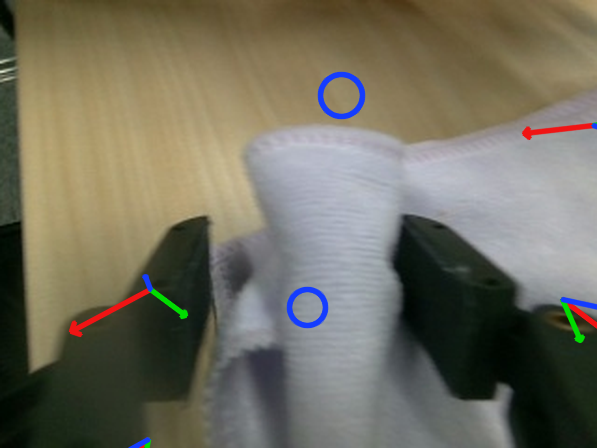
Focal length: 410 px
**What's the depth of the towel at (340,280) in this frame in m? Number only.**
0.085

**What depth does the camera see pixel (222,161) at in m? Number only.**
0.133

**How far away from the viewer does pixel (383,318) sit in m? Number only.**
0.086

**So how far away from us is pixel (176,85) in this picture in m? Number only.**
0.149

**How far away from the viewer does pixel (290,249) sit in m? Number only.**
0.089

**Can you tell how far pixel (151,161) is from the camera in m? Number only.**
0.131

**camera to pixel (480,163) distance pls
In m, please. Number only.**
0.142

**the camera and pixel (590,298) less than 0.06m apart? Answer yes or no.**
No

